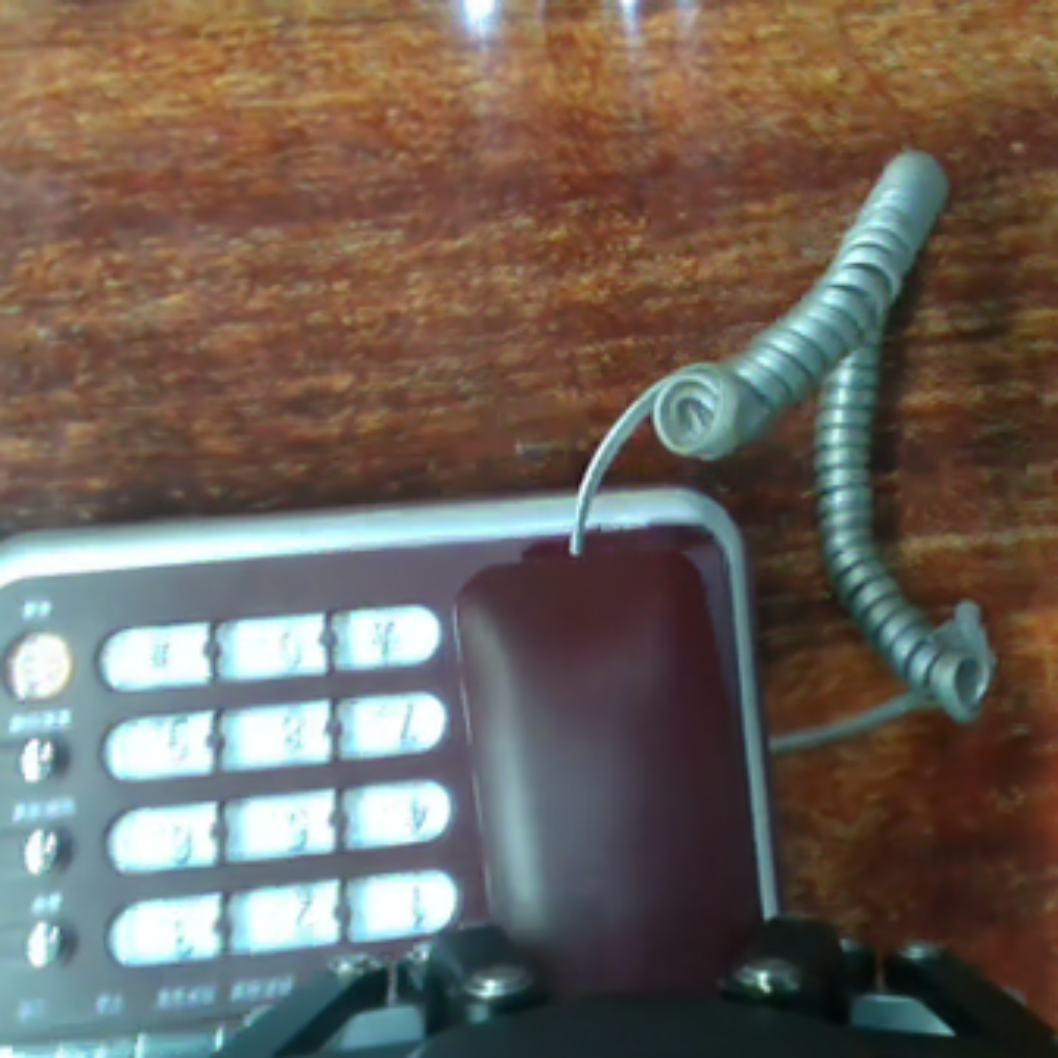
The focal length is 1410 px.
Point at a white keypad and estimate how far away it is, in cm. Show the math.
Pixel: (154, 655)
Edges: (101, 661), (207, 654)
Size in the image = √((207 - 101)² + (661 - 654)²) = 106 px
Real size ≈ 2.1 cm
Distance from the camera = focal length × real size / size in the image = 1410 × 2.1 / 106 = 27.9 cm
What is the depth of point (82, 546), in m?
0.30
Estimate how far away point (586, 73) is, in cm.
32.4
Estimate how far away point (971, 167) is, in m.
0.33
